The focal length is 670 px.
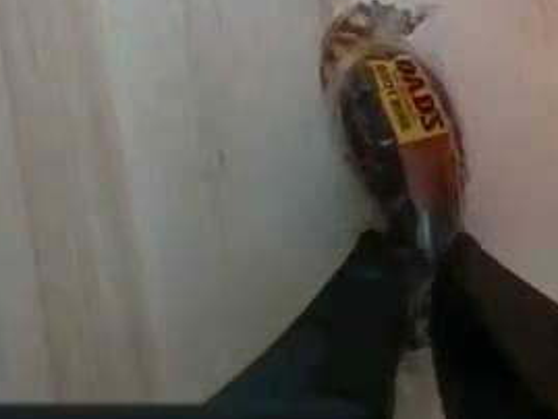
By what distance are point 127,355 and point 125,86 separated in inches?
1.71

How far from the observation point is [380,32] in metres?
0.106

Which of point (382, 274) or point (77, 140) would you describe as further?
point (77, 140)

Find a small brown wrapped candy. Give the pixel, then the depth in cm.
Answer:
(399,125), 9.4 cm

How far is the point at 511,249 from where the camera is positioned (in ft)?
0.349

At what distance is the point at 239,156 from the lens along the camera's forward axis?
0.112 meters

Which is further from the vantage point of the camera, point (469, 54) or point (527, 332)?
point (469, 54)

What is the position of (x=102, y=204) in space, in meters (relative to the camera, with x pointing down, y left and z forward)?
(-0.001, 0.028, 0.114)

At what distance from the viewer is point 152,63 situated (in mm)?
115

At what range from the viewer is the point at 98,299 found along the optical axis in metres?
0.112

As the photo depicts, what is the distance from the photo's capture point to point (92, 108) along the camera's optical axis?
0.115 meters

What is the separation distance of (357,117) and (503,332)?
0.039 meters

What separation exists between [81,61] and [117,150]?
0.054 feet

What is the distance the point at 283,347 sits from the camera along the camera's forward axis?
0.229 feet

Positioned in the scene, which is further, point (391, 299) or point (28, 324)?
point (28, 324)

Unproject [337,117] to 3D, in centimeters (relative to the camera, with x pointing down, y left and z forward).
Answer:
(-1.4, -0.9, 10.3)

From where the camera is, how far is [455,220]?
9.6 centimetres

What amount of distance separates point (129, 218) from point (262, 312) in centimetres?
2.6
